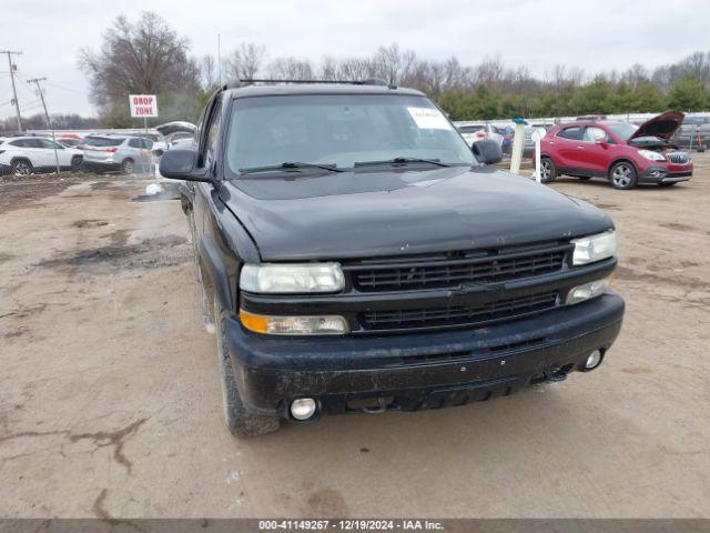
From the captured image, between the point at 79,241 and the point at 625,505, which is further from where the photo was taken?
the point at 79,241

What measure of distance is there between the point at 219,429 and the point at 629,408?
236cm

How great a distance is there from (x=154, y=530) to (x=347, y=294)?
1.27 metres

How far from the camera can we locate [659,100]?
40406 mm

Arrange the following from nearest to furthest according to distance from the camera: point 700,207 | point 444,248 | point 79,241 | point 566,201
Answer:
point 444,248
point 566,201
point 79,241
point 700,207

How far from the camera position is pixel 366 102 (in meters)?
3.76

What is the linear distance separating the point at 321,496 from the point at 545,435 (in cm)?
127

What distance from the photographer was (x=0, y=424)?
308cm

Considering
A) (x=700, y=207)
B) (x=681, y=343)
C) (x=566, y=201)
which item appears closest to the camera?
(x=566, y=201)

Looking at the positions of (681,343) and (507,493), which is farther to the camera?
(681,343)

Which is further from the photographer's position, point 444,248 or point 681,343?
point 681,343

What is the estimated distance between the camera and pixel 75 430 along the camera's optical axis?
3021 millimetres

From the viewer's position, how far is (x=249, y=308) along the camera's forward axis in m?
2.26

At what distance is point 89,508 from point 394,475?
1383 millimetres

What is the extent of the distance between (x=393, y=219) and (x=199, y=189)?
6.05ft

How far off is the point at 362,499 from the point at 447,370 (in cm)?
75

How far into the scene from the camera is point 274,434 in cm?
296

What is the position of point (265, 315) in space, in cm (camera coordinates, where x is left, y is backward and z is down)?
(36, -224, 20)

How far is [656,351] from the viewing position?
12.9ft

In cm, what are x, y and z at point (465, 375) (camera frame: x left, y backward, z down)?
(-46, -228, 46)

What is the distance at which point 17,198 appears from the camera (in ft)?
45.6

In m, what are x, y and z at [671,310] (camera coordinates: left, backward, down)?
(-2.74, -4.74, 0.38)

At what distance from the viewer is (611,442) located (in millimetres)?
2875
